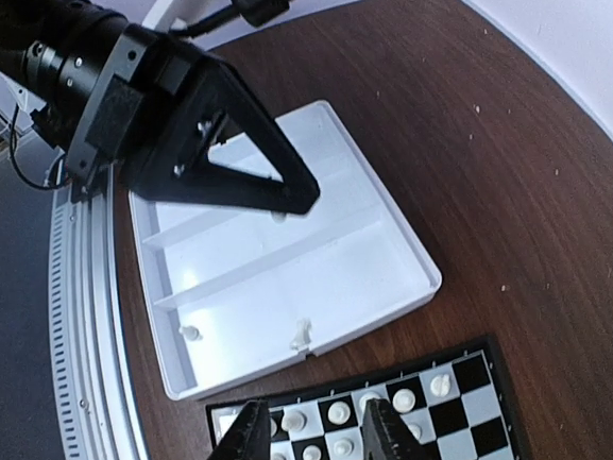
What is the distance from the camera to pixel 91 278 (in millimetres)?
418

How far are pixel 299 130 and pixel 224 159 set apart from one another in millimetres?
103

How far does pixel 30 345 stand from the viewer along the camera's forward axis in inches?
15.12

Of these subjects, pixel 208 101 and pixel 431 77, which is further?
pixel 431 77

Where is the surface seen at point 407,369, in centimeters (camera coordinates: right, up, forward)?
(9.0, -12.5, 30.0)

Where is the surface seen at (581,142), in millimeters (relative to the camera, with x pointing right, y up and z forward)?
(380, 119, 387)

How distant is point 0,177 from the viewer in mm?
575

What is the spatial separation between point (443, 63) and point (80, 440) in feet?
2.359

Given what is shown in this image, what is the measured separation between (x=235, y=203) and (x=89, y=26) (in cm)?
10.7

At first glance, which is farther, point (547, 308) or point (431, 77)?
point (431, 77)

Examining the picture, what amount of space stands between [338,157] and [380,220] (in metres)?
0.100

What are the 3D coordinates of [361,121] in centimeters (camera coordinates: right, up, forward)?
(7.3, 14.3, 45.8)

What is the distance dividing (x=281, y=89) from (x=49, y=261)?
1.433ft

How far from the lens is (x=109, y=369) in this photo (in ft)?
1.174

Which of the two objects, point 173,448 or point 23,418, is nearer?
point 173,448

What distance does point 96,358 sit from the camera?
366 mm

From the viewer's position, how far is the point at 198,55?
4.65 inches

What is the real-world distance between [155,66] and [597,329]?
1.428ft

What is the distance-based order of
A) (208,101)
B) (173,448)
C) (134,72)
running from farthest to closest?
(173,448)
(208,101)
(134,72)

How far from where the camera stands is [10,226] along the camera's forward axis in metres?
0.498

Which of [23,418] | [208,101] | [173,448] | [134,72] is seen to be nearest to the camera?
[134,72]

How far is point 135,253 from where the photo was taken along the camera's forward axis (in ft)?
1.393

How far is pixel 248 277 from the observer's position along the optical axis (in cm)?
38.0
